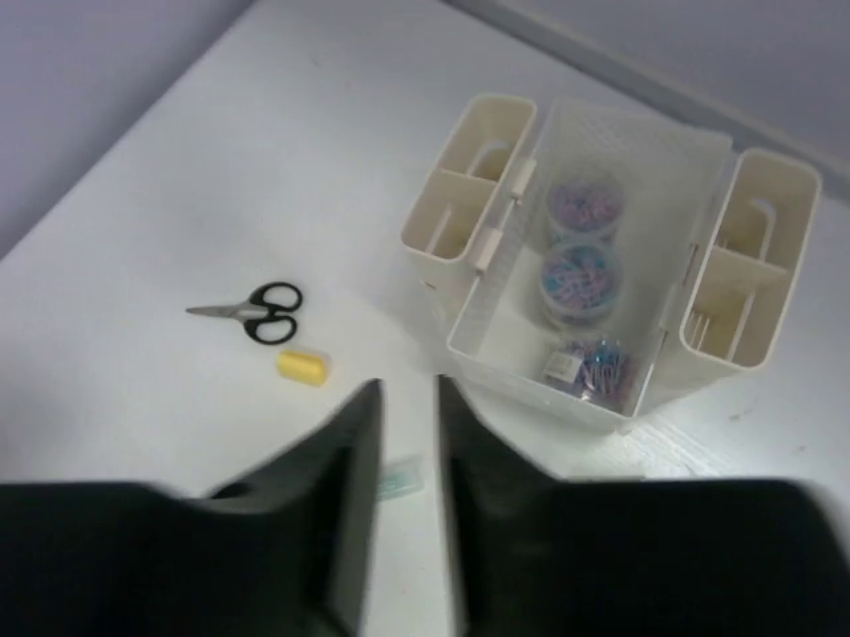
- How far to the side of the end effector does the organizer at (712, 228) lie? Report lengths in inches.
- Right by 6.2 inches
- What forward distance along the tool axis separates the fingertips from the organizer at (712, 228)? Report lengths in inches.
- Around 5.2 inches
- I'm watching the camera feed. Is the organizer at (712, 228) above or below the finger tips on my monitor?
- Above
